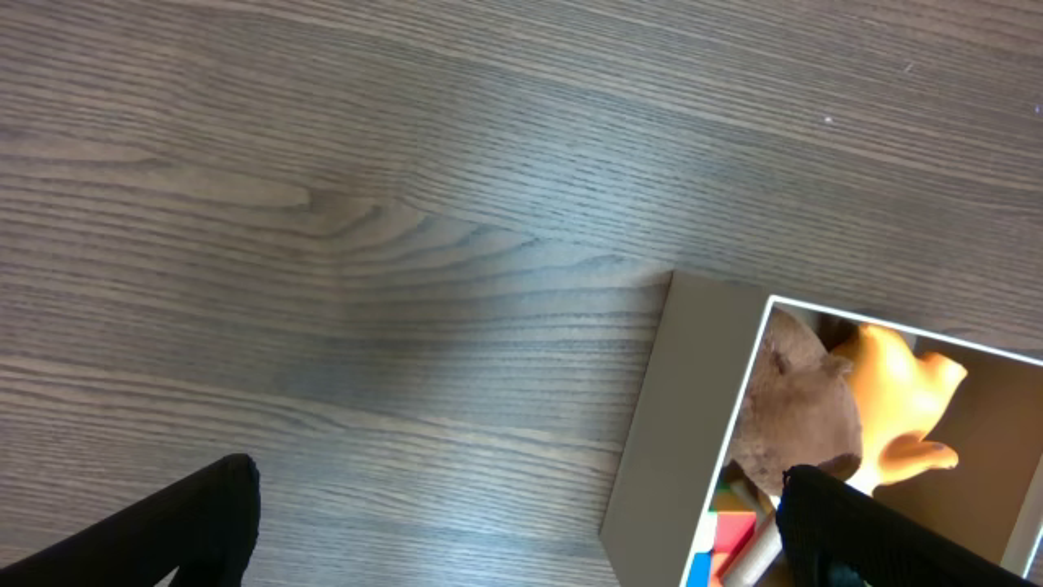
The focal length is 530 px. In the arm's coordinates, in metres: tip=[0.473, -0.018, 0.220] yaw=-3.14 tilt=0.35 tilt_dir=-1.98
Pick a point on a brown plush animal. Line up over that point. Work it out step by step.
Brown plush animal: at (799, 426)
Going straight down, the gripper lands at: (466, 301)
Offset right in the picture ≈ 0.145 m
Offset up in the picture ≈ -0.042 m
Picture right, in the arm's axes = (cos(yaw), sin(yaw)) = (cos(-3.14), sin(-3.14)) = (-1.000, -0.002)
Picture up, in the arm's axes = (-sin(yaw), cos(yaw)) = (0.002, -1.000)
Move = offset right × picture right + offset up × picture up = 0.145 × (-1.000, -0.002) + (-0.042) × (0.002, -1.000) = (-0.145, 0.042) m
Target = tip + move = (0.473, -0.018) + (-0.145, 0.042) = (0.328, 0.024) m
Length of the move = √((-0.145)² + 0.042²) = 0.151 m
Lined up before the move (within 0.02 m)? 0.151 ≥ 0.02, so no
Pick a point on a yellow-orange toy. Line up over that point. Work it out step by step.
Yellow-orange toy: at (903, 385)
Going straight down, the gripper lands at: (466, 301)
Offset right in the picture ≈ 0.238 m
Offset up in the picture ≈ -0.038 m
Picture right, in the arm's axes = (cos(yaw), sin(yaw)) = (cos(-3.14), sin(-3.14)) = (-1.000, -0.002)
Picture up, in the arm's axes = (-sin(yaw), cos(yaw)) = (0.002, -1.000)
Move = offset right × picture right + offset up × picture up = 0.238 × (-1.000, -0.002) + (-0.038) × (0.002, -1.000) = (-0.238, 0.038) m
Target = tip + move = (0.473, -0.018) + (-0.238, 0.038) = (0.235, 0.020) m
Length of the move = √((-0.238)² + 0.038²) = 0.241 m
Lined up before the move (within 0.02 m)? 0.241 ≥ 0.02, so no
